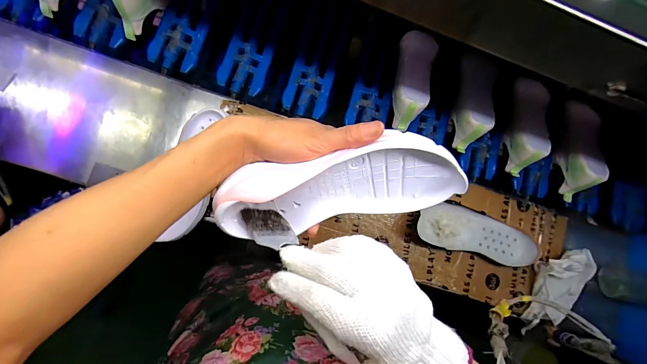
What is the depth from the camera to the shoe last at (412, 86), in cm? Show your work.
Edge pixels: (420, 31), (406, 130)
Actual size across the line of sight: about 20.6 cm
Size in the image = sqrt((420 - 406)^2 + (130 - 31)^2) = 100 px
Focal length: about 300 px
Depth = focal length * actual size / size in the image = 300 * 20.6 / 100 = 61.8 cm
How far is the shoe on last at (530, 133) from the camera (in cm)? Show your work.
Edge pixels: (515, 80), (518, 176)
Actual size across the line of sight: about 21.0 cm
Size in the image = sqrt((518 - 515)^2 + (176 - 80)^2) = 96 px
Depth = focal length * actual size / size in the image = 300 * 21.0 / 96 = 65.6 cm
